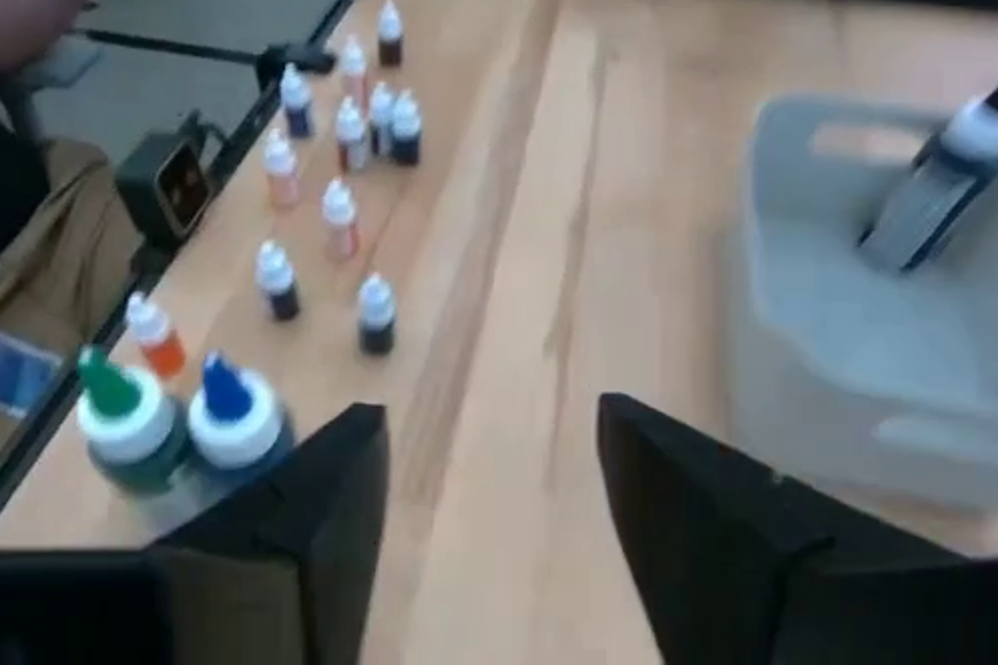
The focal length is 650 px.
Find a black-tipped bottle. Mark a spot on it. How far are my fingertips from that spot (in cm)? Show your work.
Where the fingertips would meet: pixel (496, 417), depth ~ 10.9 cm
Black-tipped bottle: pixel (958, 161), depth ~ 31.6 cm
Forward = object depth - fingertip depth = 31.6 - 10.9 = 20.7 cm
Right of the fingertips ~ 24.7 cm
Down from the fingertips ~ -8.9 cm
Total distance = sqrt(forward**2 + right**2 + down**2) = sqrt(20.7**2 + 24.7**2 + (-8.9)**2) = 33.4 cm
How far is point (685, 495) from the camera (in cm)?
7.5
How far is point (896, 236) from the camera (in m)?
0.35
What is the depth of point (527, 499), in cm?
28.9
